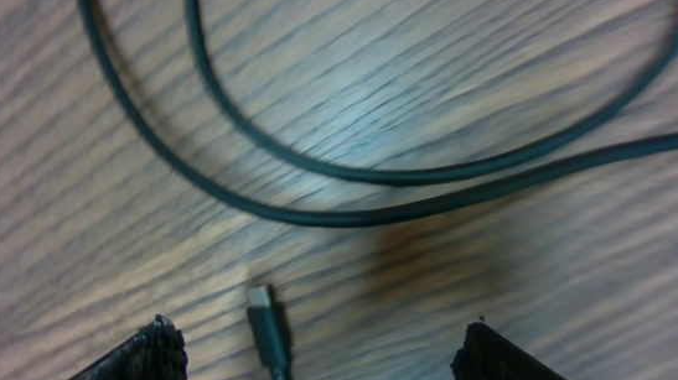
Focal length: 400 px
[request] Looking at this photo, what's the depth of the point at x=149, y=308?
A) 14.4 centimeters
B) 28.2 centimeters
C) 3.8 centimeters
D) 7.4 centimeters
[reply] A
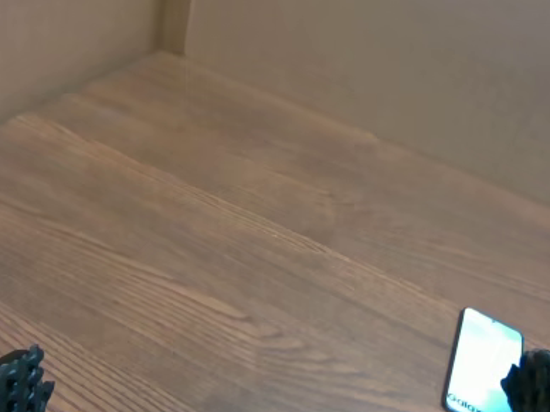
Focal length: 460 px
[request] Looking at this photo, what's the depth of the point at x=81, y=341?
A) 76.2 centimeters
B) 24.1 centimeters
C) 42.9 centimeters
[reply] C
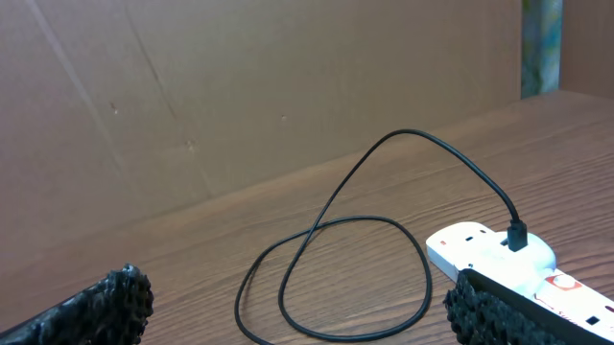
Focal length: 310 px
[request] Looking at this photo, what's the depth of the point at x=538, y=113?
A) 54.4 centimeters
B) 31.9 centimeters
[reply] A
